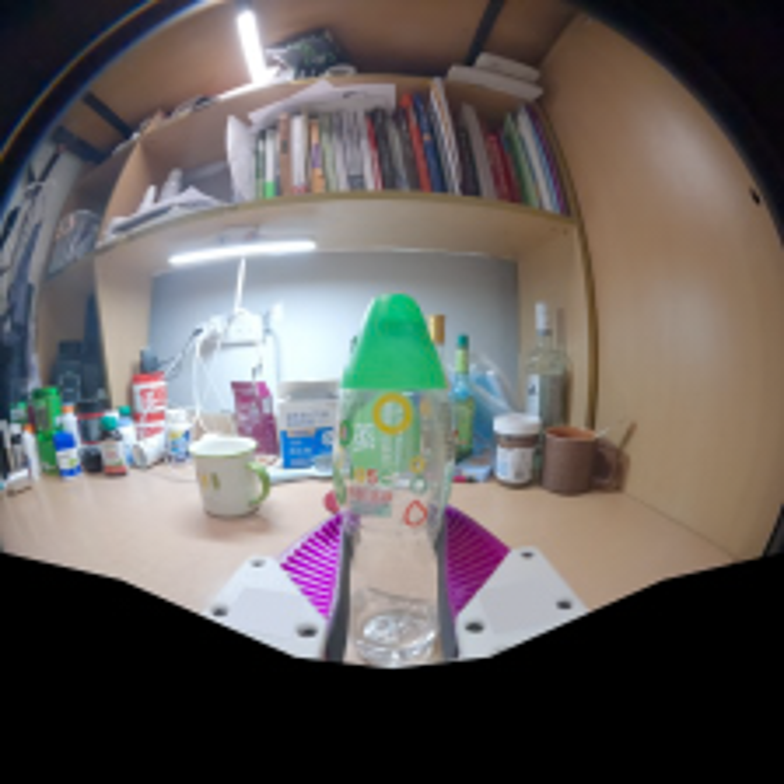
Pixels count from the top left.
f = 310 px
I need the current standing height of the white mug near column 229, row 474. As it sits, the white mug near column 229, row 474 is 90 mm tall.
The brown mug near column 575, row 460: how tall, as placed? The brown mug near column 575, row 460 rises 88 mm from the work surface.
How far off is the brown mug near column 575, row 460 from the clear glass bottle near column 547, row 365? Measured point to point, the clear glass bottle near column 547, row 365 and the brown mug near column 575, row 460 are 197 mm apart.
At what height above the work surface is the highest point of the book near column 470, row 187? Measured up from the work surface, the highest point of the book near column 470, row 187 is at 642 mm.
